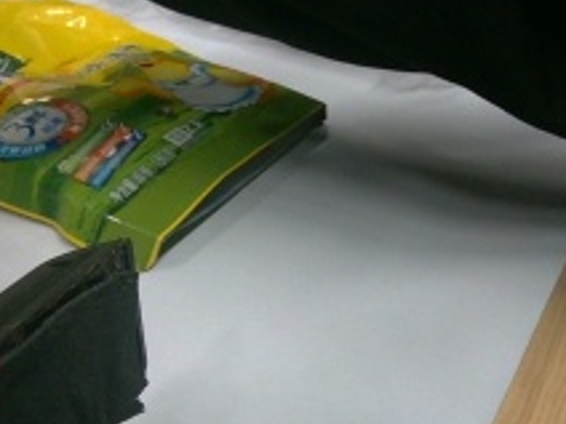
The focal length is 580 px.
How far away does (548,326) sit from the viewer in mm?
214

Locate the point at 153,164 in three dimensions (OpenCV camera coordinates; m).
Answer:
(-0.048, -0.018, 0.229)

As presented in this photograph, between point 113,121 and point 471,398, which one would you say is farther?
point 113,121

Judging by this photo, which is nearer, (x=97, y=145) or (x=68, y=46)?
(x=97, y=145)

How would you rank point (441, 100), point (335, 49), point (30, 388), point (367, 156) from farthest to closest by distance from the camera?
point (441, 100)
point (367, 156)
point (335, 49)
point (30, 388)

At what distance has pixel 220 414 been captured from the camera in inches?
6.44

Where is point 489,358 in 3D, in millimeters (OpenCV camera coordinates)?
(67, 48, 178)

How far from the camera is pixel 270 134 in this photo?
256 millimetres

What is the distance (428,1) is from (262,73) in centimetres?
17.5

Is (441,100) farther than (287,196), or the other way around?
(441,100)

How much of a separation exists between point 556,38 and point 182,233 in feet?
0.487

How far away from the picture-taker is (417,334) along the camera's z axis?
18.6 centimetres

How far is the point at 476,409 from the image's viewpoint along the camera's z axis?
16.3cm

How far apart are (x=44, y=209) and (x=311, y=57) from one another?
0.197 meters

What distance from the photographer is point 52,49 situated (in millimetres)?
329

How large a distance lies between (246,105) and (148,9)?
0.192 m

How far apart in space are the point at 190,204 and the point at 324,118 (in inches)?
3.98

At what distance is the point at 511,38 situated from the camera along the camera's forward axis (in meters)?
0.177

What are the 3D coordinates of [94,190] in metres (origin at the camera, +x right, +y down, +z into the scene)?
(-0.066, -0.007, 0.220)

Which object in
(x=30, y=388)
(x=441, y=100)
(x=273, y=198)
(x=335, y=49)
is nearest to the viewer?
(x=30, y=388)

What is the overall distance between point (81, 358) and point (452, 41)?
155mm

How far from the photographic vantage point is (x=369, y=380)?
17.2 cm

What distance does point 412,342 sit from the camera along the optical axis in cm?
18.4
